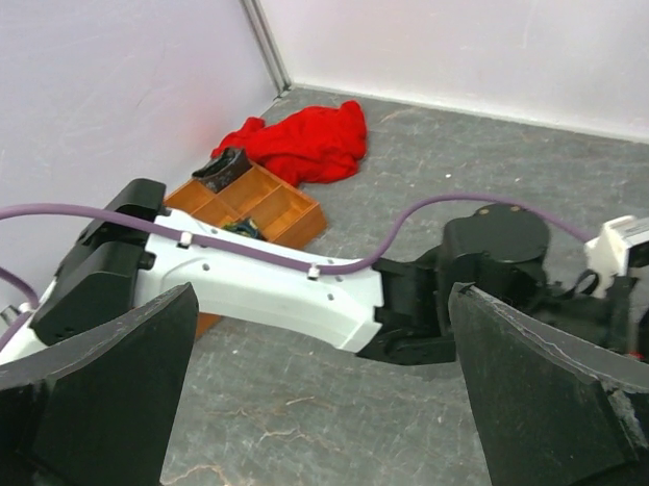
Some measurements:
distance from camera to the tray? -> Roughly 70.7 centimetres.
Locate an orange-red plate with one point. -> I don't see an orange-red plate.
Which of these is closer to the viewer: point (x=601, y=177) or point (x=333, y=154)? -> Pretty sure it's point (x=601, y=177).
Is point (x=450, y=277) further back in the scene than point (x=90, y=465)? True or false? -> true
